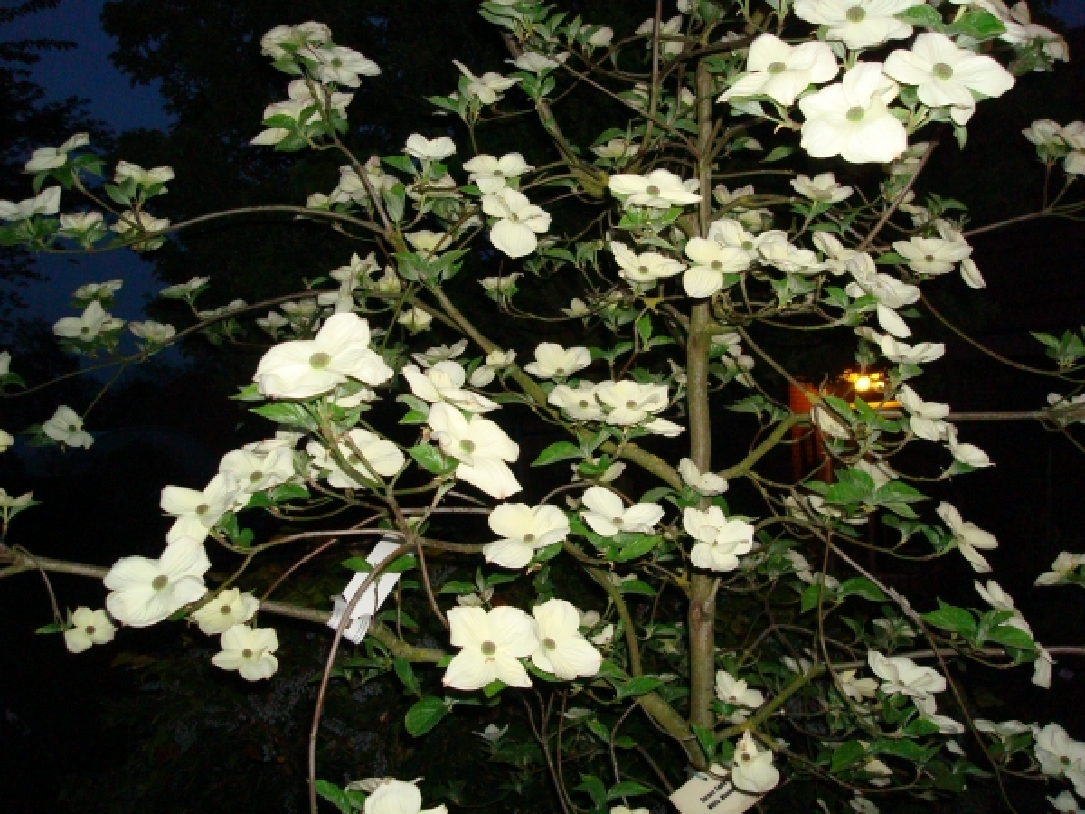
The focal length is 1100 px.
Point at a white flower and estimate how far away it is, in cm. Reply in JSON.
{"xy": [322, 360], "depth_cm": 78.9}
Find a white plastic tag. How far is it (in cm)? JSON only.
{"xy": [369, 594], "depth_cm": 99.8}
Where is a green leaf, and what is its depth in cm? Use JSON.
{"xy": [288, 415], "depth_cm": 82.7}
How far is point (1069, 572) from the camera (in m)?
1.160
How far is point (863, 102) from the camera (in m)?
0.792
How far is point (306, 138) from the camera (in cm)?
110.6
